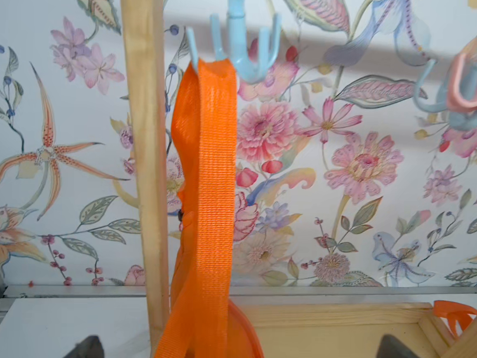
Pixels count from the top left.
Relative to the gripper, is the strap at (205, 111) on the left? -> yes
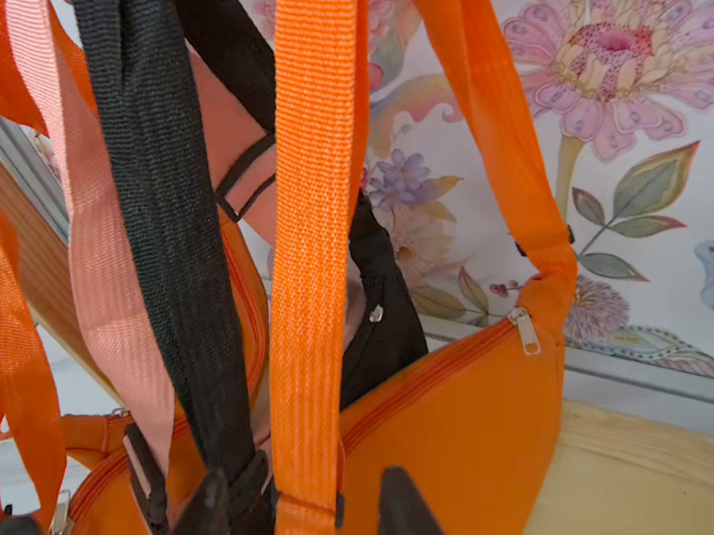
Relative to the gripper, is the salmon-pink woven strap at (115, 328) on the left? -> yes
